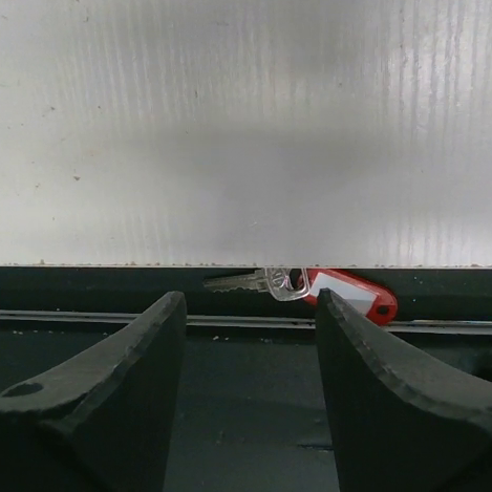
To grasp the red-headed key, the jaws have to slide right.
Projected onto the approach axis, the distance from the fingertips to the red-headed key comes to 2.7 cm.
